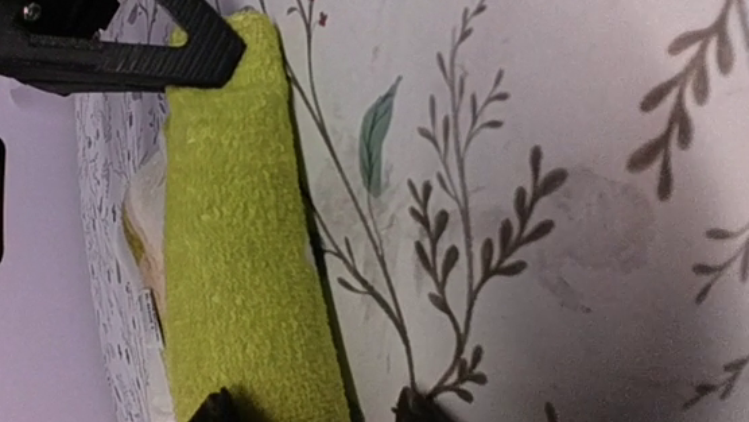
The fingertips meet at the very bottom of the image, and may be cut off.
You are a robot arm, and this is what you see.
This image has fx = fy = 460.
- L/R of the yellow-green terry towel at <247, 320> w.r.t. gripper: Left.
- the yellow-green terry towel at <247, 320> vertical misalignment, end effector frame: Up by 1.3 cm.
- gripper advance to level with the yellow-green terry towel at <247, 320>: 1.7 cm.
